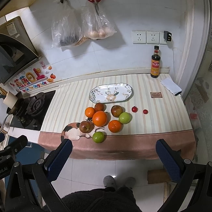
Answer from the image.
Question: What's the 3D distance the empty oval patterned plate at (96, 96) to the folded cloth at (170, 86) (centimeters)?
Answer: about 50.6cm

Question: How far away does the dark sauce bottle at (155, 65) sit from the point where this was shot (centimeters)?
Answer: about 58.8cm

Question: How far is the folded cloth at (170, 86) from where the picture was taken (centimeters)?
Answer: about 59.4cm

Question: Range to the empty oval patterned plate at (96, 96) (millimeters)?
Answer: about 653mm

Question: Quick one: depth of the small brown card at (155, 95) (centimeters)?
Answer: about 59.2cm

